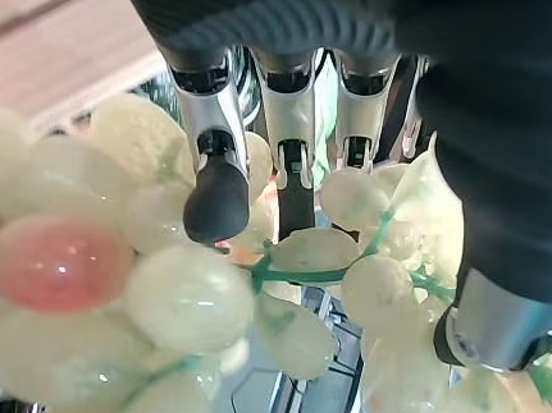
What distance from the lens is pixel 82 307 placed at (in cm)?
11.5

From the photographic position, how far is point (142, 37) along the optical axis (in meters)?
0.291

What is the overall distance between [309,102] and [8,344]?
0.110 metres

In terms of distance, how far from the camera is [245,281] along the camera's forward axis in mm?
122

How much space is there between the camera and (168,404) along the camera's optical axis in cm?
10.3

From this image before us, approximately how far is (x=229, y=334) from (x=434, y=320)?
0.189 ft

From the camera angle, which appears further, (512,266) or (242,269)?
(242,269)

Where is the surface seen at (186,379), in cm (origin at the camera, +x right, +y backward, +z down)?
(-2.5, -10.9, 4.8)

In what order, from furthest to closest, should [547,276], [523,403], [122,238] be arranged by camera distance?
[122,238] → [523,403] → [547,276]

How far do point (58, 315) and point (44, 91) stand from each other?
207mm

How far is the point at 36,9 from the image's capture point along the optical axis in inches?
11.54

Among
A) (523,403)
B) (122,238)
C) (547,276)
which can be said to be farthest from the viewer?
(122,238)

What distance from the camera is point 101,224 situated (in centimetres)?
12.5

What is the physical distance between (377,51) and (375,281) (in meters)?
0.065

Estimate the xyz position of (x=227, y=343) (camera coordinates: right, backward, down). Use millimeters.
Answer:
(-14, -110, 38)

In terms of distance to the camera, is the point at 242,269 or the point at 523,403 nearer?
the point at 523,403

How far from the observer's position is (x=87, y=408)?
10.6cm

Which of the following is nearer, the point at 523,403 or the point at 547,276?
the point at 547,276

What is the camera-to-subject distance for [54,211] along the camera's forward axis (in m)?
0.125

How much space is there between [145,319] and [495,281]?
85 mm

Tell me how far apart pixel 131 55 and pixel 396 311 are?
0.251 m

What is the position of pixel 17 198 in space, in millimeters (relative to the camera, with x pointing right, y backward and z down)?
(-73, -127, -1)

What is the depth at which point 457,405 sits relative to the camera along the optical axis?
0.308 feet
